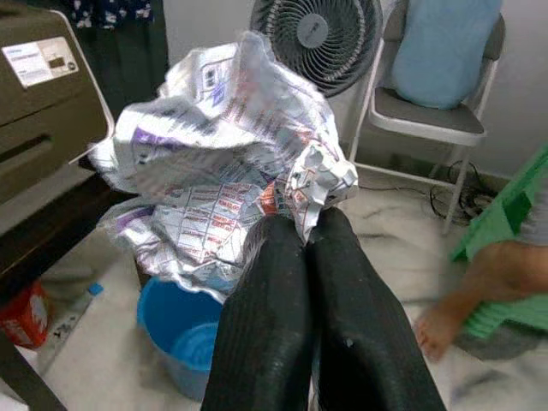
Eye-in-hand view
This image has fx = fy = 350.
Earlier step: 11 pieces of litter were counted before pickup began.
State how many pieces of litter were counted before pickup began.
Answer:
11 pieces
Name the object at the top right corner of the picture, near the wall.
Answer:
It is a folding chair with a light blue cushion or cloth on it.
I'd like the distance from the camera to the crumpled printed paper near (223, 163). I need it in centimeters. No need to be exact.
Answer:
12
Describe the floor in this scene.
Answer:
The floor is a pale, off-white surface with some smudges or marks on it.
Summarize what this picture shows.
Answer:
A dark two-fingered gripper holds a crumpled, shiny printed wrapper near a blue bucket in a room with a fan, a chair and a person's bare leg and foot at the right.
